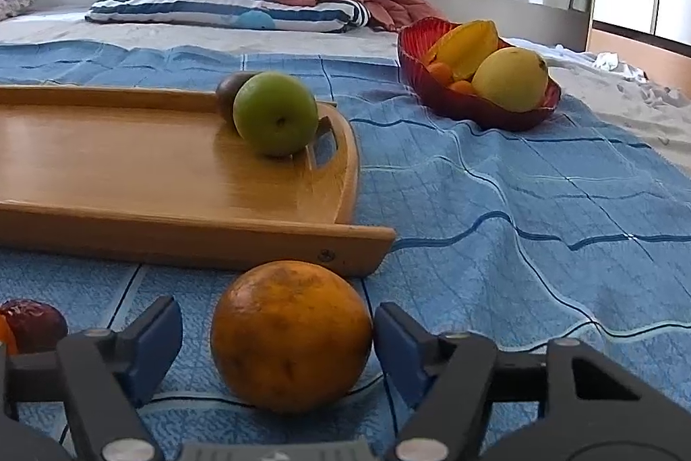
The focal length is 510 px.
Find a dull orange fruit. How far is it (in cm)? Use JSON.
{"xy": [292, 330], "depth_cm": 14.5}
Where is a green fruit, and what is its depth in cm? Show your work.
Position in the image: (277, 114)
Endpoints: (249, 80), (303, 148)
Size in the image = √((303 - 249)² + (148 - 80)²) = 87 px
Physical size ≈ 6.1 cm
Depth = focal length · physical size / size in the image = 510 · 6.1 / 87 = 35.8 cm
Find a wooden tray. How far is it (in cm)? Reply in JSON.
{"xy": [139, 175], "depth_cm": 32.1}
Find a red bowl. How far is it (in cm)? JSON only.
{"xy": [416, 38], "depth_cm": 62.4}
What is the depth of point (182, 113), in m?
0.45
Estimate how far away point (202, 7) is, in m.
1.18
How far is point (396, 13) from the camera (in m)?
1.49
